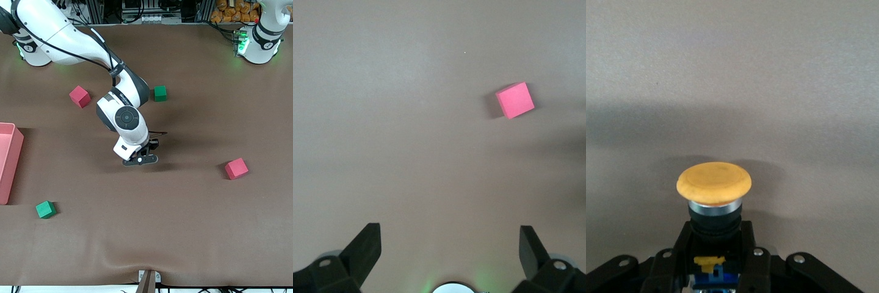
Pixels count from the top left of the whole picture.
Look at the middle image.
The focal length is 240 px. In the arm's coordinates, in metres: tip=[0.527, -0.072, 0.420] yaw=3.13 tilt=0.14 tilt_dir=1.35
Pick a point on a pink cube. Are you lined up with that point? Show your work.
Pink cube: at (514, 100)
Spot straight below the gripper: (465, 135)
Offset right in the picture ≈ 0.107 m
Offset up in the picture ≈ 0.084 m
Picture right, in the arm's axes = (cos(yaw), sin(yaw)) = (cos(3.13), sin(3.13)) = (-1.000, 0.012)
Picture up, in the arm's axes = (-sin(yaw), cos(yaw)) = (-0.012, -1.000)
Move = offset right × picture right + offset up × picture up = 0.107 × (-1.000, 0.012) + 0.084 × (-0.012, -1.000) = (-0.108, -0.083) m
Target = tip + move = (0.527, -0.072) + (-0.108, -0.083) = (0.419, -0.155) m
Length of the move = √((-0.108)² + (-0.083)²) = 0.136 m
Lined up (within 0.02 m)? 0.136 ≥ 0.02, so no
